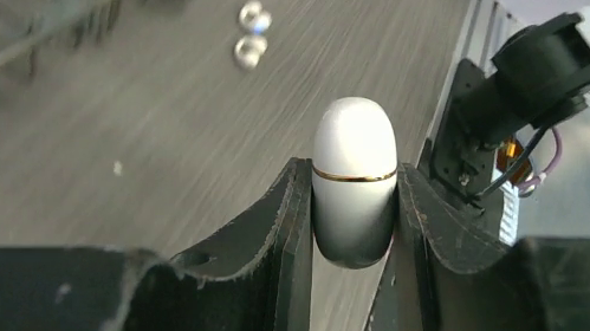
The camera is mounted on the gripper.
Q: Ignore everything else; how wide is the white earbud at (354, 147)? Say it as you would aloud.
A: Two centimetres
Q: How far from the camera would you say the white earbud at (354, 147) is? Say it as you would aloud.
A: Twelve centimetres
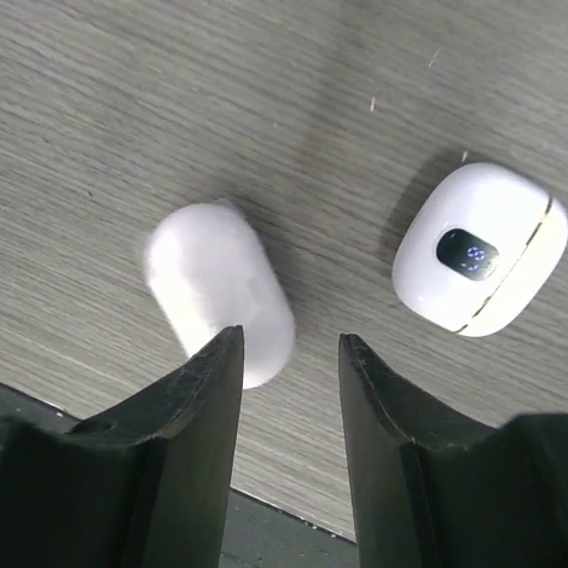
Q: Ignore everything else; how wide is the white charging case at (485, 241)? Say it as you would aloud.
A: Four centimetres
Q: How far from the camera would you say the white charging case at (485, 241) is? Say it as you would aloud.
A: Fourteen centimetres
